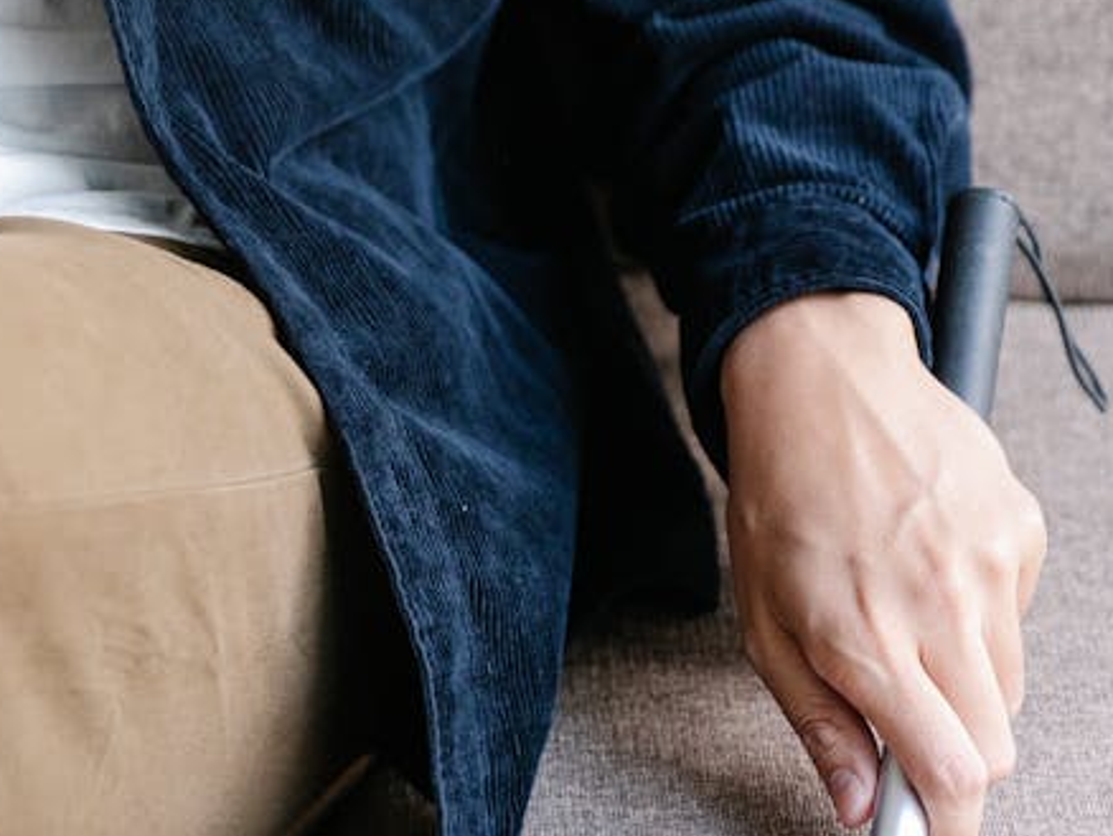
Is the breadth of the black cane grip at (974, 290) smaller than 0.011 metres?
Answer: no
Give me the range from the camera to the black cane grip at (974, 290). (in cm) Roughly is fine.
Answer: 129
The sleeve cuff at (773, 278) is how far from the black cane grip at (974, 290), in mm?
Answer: 83
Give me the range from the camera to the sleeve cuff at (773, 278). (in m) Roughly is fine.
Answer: 1.24
